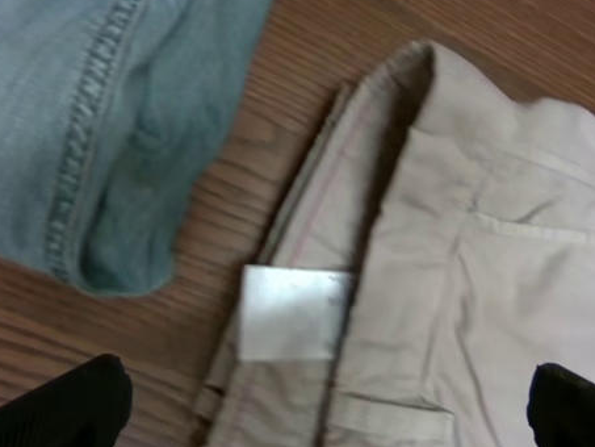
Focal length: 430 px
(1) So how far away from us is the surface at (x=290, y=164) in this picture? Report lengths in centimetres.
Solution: 21 cm
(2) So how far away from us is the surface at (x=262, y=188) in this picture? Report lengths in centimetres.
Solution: 21 cm
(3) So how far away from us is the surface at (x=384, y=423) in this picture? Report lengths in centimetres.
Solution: 21 cm
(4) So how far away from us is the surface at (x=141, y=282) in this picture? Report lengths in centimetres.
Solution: 17 cm
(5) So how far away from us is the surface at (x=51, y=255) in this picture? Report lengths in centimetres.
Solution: 15 cm
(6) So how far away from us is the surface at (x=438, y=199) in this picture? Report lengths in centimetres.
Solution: 21 cm
